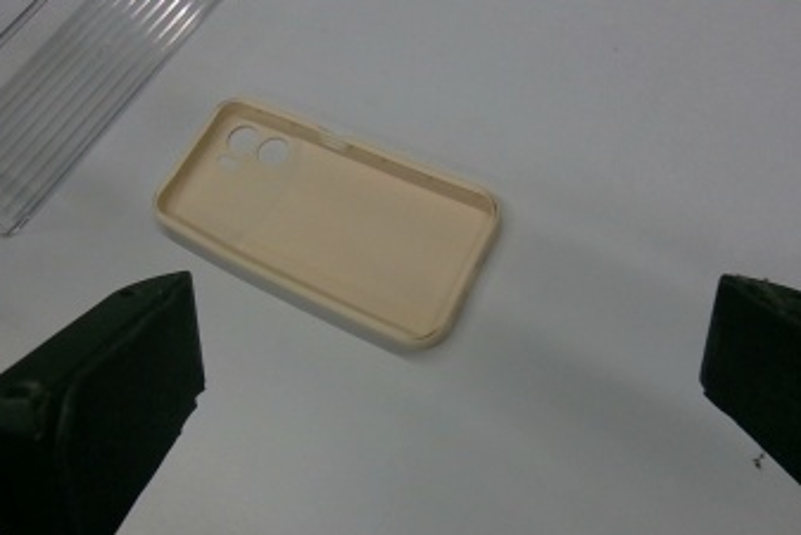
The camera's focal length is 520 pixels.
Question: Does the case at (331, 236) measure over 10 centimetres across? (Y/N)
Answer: N

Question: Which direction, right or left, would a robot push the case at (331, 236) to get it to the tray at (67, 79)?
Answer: Left

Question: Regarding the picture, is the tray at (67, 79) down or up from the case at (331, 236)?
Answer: Up

